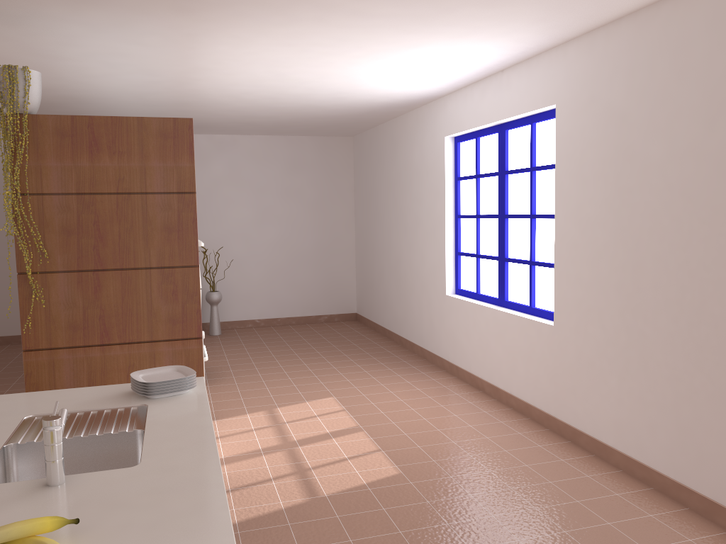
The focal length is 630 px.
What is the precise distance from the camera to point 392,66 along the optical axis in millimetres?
4441

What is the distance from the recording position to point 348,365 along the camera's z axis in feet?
20.1

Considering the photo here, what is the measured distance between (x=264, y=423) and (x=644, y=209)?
111 inches

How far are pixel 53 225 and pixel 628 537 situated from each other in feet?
10.3

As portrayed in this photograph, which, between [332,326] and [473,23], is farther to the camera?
[332,326]

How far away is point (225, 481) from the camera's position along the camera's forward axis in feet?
11.5

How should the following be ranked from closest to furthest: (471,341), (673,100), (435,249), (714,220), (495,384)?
1. (714,220)
2. (673,100)
3. (495,384)
4. (471,341)
5. (435,249)

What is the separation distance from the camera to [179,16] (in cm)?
323

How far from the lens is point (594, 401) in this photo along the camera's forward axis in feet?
12.4

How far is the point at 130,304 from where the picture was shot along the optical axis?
133 inches

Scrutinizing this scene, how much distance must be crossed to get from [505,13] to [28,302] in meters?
2.89

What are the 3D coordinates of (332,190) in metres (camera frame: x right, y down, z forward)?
(-0.41, -1.09, 8.45)

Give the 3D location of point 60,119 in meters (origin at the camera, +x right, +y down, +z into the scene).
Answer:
(-1.54, -0.78, 3.19)

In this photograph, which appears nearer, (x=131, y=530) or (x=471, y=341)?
(x=131, y=530)

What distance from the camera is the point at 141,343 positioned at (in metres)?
3.40

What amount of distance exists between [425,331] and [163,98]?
327cm

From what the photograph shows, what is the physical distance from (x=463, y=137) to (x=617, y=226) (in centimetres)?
227

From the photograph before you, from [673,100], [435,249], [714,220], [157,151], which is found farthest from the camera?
[435,249]

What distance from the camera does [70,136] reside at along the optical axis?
3.21 metres

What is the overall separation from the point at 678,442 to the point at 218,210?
20.3 ft

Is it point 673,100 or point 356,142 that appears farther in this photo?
point 356,142

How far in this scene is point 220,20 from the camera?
10.9ft

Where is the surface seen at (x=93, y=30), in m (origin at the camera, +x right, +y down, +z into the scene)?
(-1.48, -1.32, 3.45)
